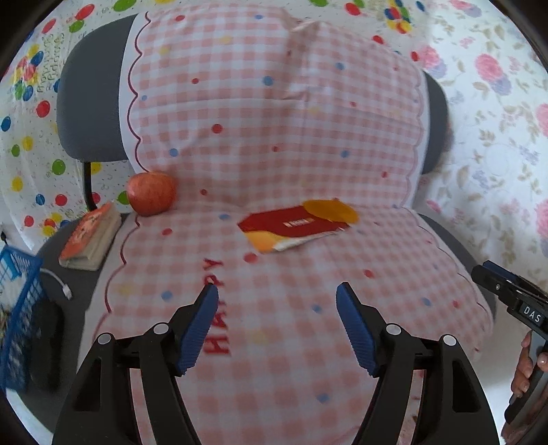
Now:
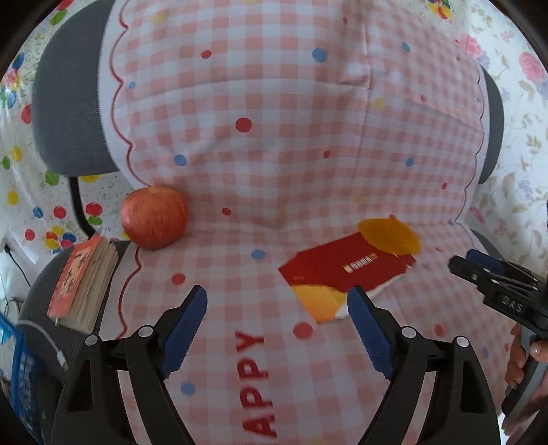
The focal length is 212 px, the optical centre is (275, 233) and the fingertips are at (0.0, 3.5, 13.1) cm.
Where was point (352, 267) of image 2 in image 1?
[291, 224]
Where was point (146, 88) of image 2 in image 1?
[154, 100]
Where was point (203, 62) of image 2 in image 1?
[193, 86]
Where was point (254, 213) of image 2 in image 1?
[224, 193]
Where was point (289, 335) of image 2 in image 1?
[240, 260]
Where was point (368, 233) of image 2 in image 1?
[309, 206]
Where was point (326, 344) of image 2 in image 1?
[266, 265]
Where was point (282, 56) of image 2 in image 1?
[242, 83]
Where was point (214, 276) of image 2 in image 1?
[192, 229]
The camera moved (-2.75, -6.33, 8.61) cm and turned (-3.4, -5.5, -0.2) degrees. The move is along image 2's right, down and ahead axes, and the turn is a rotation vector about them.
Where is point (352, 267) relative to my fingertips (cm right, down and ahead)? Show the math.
Match in image 1: (291, 224)
Lens distortion: small
With the camera's turn undone = (291, 224) rotated by (3.4, 5.5, 0.2) degrees = (312, 211)
Parallax in y = 211 - 267 = -56 px
Pixels from centre = 211 - 233 = -22 px
Depth = (focal length · move down - pixels from centre · move ahead) / parallax = (212 · (-6.33) - (-22) · 8.61) / (-56) = (-1341.96 - (-189.42)) / (-56) = -1152.54 / (-56) = 20.6 cm
Right of the camera ≈ 7.9 cm
Down from the camera ≈ 3.5 cm
From the fingertips = (right, down, depth) - fingertips = (7.9, 3.5, 20.6) - (0.0, 3.5, 13.1) = (7.9, 0.0, 7.5) cm
Is that point where the fingertips would close? no
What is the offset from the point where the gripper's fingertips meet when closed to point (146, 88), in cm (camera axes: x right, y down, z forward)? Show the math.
Match in image 1: (154, 100)
Lens distortion: too large to triangulate
Estimated depth ≈ 13.7 cm
Right of the camera ≈ -12.3 cm
Down from the camera ≈ -13.8 cm
From the fingertips = (right, down, depth) - fingertips = (-12.3, -13.8, 13.7) - (0.0, 3.5, 13.1) = (-12.3, -17.3, 0.6) cm
Is that point where the fingertips would close? no
